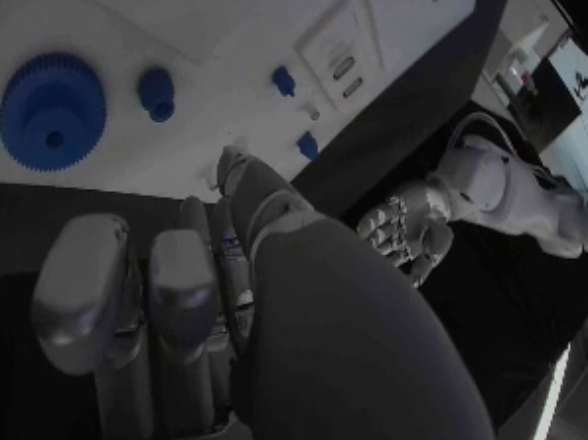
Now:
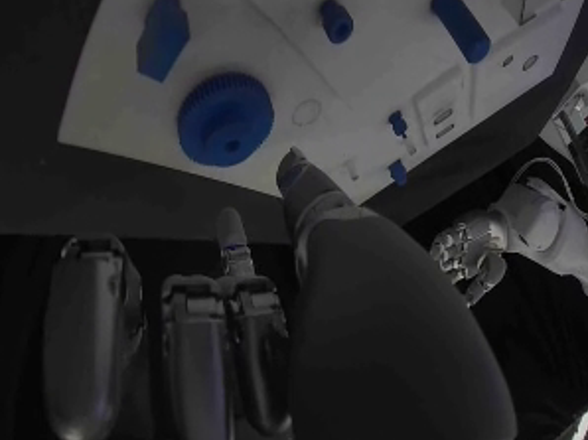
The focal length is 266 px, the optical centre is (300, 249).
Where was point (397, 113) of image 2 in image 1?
[281, 70]
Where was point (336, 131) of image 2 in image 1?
[204, 104]
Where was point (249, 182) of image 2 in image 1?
[113, 184]
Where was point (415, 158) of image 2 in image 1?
[325, 127]
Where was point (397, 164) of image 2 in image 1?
[306, 138]
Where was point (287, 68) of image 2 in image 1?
[103, 34]
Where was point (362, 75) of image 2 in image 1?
[196, 18]
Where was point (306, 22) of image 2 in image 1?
out of view
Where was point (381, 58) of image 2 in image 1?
out of view
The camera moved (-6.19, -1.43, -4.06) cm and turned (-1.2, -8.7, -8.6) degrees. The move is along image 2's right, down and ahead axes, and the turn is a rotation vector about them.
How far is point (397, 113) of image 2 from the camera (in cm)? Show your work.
In image 1: (281, 70)
Lens distortion: too large to triangulate
Estimated depth ≈ 23.2 cm
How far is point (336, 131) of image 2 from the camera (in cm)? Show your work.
In image 1: (204, 104)
Lens distortion: too large to triangulate
Estimated depth ≈ 22.7 cm
